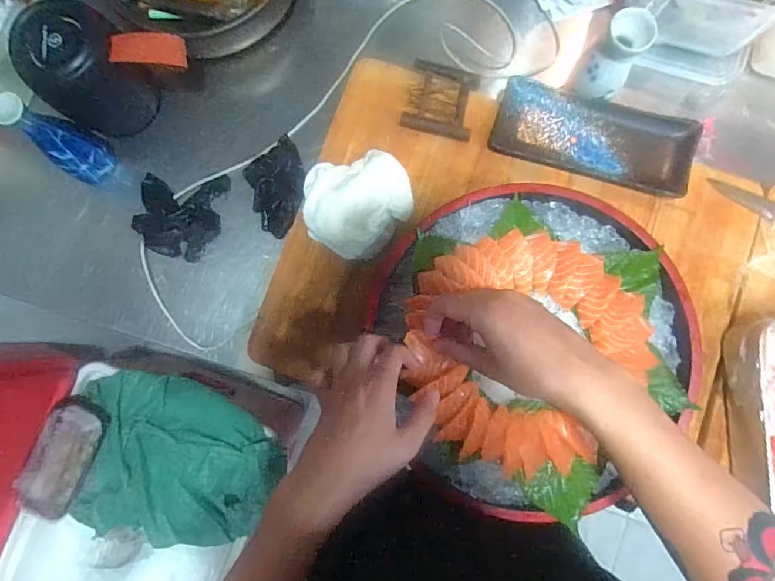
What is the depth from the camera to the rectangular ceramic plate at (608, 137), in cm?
51.4
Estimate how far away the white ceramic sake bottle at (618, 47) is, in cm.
47.9
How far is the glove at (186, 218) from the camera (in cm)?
55.8
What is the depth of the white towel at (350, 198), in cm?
50.0
